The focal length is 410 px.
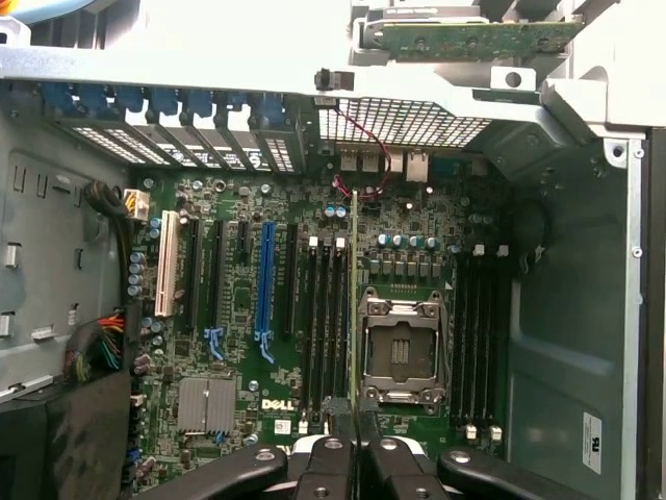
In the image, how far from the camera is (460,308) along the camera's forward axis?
0.34m

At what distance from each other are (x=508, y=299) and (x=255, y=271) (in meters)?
0.21

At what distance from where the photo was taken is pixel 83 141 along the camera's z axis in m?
0.28

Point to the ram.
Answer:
(355, 302)

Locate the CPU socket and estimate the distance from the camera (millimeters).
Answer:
(401, 350), 340 millimeters

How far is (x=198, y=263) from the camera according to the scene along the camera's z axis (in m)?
0.34

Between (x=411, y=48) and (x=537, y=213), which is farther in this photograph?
(x=411, y=48)

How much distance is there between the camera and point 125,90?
226 mm

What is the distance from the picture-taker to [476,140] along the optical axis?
29.4 cm

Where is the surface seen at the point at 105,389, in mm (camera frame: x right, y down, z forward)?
(-156, 93, 280)

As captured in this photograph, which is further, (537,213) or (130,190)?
(130,190)

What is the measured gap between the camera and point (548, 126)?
218 millimetres

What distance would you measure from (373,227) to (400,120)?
10.4 cm

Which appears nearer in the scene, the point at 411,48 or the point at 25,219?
the point at 25,219

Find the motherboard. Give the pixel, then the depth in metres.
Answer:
[236,350], 0.340 metres

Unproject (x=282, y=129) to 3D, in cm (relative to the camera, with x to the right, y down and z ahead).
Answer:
(-2.9, -7.4, 24.1)

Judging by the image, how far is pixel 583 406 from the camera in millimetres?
244

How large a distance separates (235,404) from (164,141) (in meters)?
0.21

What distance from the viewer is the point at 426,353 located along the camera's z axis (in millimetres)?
341

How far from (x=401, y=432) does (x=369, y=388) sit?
0.05m
